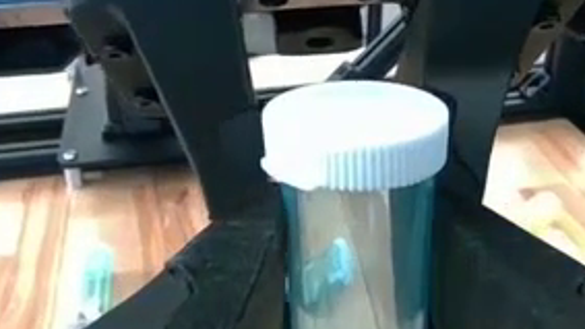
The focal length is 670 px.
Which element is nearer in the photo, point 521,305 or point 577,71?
point 521,305

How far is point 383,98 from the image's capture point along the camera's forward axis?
10.6 centimetres

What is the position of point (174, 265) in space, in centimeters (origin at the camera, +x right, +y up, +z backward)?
(-1.3, -1.1, -7.7)

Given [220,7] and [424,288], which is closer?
[424,288]

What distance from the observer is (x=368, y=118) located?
100 millimetres

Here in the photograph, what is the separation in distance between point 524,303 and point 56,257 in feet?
1.332

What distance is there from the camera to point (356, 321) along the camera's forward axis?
0.105 meters

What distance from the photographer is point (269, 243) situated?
0.083 meters

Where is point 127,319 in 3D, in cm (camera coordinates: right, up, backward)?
(-1.6, -1.4, -6.5)

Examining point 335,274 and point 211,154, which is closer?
point 335,274

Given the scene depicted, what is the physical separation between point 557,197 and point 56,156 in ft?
1.212

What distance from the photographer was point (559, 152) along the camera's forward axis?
533mm

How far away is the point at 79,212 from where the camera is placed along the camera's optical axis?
1.556 ft

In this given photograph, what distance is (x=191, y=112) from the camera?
0.127 metres

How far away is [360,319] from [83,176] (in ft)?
1.425

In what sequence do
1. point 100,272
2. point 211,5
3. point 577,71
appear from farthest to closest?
point 577,71 → point 100,272 → point 211,5

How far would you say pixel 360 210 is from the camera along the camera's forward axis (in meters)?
0.096

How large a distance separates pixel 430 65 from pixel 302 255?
0.176 ft

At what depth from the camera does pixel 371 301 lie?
0.103 metres

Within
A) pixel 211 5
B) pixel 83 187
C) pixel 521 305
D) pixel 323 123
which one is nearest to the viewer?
pixel 521 305

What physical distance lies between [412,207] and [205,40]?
0.052 m

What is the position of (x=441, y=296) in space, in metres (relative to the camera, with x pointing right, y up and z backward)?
(0.021, -0.018, -0.095)

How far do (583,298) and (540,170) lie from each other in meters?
0.470
